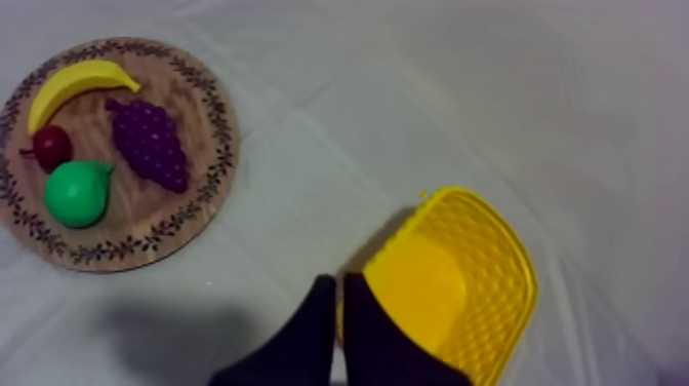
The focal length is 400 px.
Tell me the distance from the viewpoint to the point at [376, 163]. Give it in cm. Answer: 51.8 cm.
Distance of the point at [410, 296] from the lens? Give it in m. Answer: 0.460 m.
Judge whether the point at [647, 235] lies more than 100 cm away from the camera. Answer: No.
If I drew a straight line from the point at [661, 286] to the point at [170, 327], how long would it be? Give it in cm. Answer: 76.3 cm.
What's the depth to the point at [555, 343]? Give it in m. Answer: 0.531 m.
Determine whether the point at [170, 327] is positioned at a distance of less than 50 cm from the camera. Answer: Yes.
